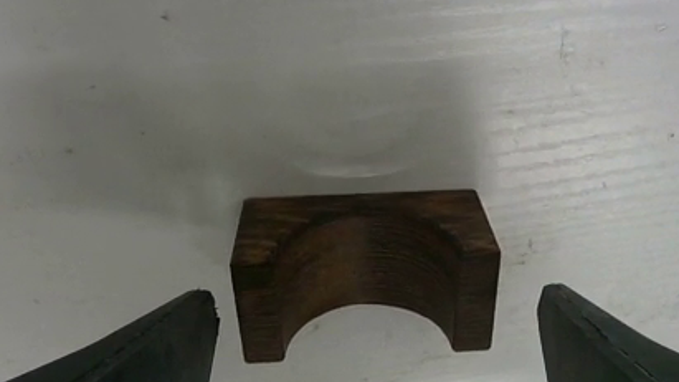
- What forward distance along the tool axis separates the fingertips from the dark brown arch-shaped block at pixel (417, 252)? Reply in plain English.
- The approach-axis offset between the TCP and the dark brown arch-shaped block at pixel (417, 252) is 1.1 cm.
